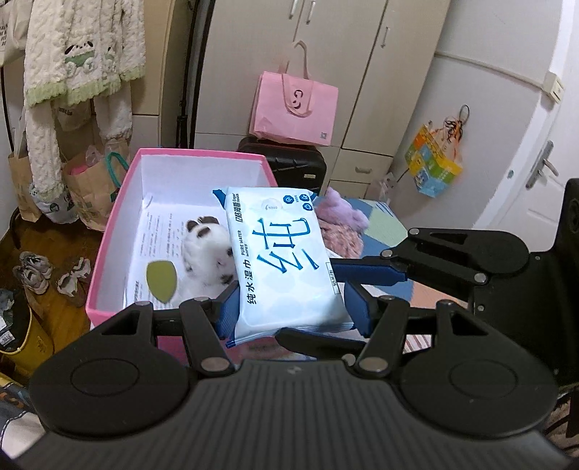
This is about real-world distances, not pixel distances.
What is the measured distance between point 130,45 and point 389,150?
1.31 metres

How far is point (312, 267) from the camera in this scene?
0.16 metres

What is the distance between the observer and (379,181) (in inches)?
55.68

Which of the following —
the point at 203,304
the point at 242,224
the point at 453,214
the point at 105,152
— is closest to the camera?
the point at 203,304

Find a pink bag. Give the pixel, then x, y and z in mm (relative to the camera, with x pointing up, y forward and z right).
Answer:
(295, 105), at (448, 962, 12)

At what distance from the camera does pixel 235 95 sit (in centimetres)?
98.2

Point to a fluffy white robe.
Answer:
[76, 62]

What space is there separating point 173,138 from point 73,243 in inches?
29.19

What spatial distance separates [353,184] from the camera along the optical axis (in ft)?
4.72

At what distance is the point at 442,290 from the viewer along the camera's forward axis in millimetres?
141

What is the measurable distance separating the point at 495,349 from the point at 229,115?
113.2 centimetres

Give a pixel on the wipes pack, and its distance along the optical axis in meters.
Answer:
(282, 260), 0.154 meters

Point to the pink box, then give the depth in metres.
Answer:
[109, 260], 0.221 metres

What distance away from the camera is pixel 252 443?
36mm

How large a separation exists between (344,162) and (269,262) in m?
1.25

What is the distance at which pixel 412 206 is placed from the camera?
1.23 metres

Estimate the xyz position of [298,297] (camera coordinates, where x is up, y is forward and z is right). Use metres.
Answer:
(-0.040, 0.143, 0.003)

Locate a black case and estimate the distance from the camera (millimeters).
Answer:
(286,163), 996 millimeters

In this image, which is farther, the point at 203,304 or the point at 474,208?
the point at 474,208

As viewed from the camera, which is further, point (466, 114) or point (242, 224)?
point (466, 114)

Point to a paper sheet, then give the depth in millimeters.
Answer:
(156, 235), 373 millimeters

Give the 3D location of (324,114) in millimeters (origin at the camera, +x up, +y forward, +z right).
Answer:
(425, 997, 127)

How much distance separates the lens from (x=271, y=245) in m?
0.16
